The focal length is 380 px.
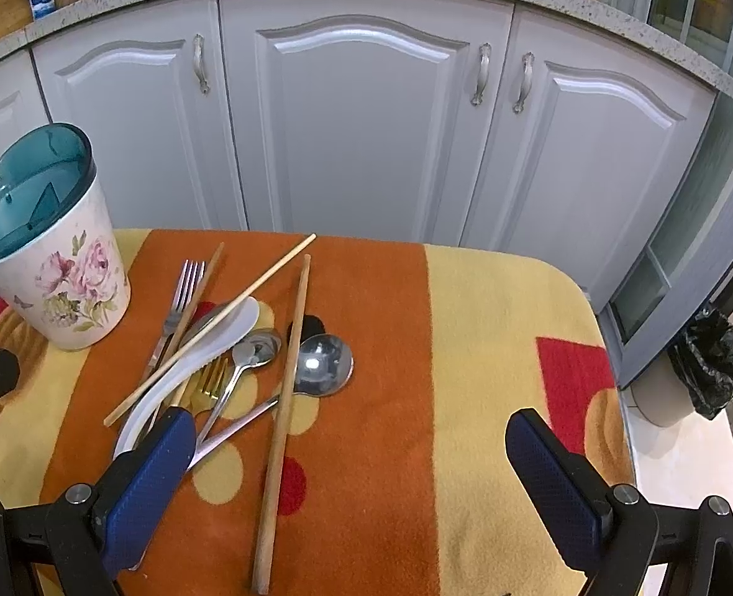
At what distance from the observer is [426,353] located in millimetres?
262

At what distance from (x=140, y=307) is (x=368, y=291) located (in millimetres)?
186

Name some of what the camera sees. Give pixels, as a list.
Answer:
- black bin bag [708, 362]

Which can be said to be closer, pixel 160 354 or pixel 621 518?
pixel 621 518

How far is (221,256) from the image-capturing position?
12.36 inches

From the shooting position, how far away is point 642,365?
73.8 centimetres

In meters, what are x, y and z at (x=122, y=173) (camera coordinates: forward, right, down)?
(0.679, -0.525, -0.275)

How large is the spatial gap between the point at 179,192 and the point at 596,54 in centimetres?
83.0

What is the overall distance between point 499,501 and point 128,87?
0.798 meters

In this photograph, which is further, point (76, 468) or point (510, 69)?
point (510, 69)

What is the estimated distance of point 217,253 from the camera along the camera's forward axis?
29.5 centimetres

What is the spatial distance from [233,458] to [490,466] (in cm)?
15.5

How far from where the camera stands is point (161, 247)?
1.047 ft

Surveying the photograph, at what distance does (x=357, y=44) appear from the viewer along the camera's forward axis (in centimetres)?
48.7

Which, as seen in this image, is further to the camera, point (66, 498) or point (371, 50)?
point (371, 50)

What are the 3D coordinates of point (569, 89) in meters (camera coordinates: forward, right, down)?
(0.495, 0.336, -0.339)

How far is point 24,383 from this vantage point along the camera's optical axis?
211 millimetres

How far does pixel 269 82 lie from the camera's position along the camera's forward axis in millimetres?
539
